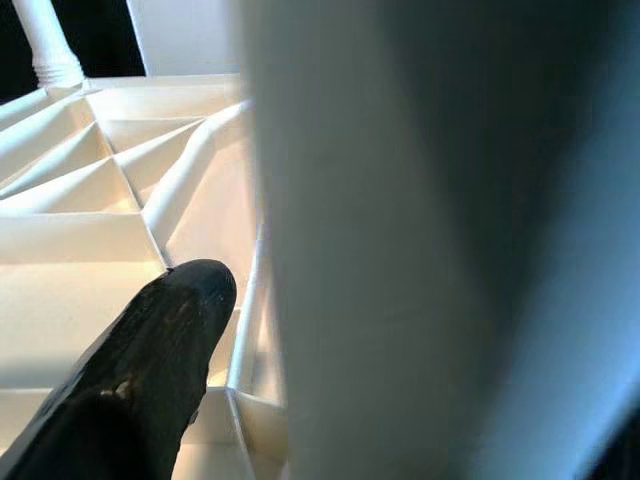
The scene depth at the spot at (137, 353) is 6 centimeters.
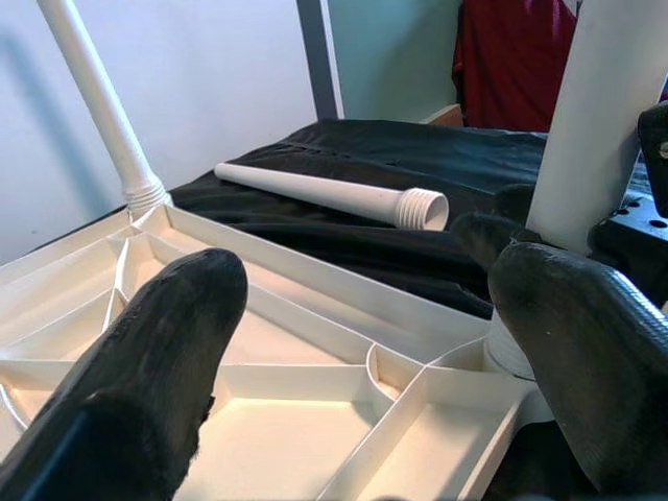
The scene depth at the spot at (395, 261) is 34 centimeters.
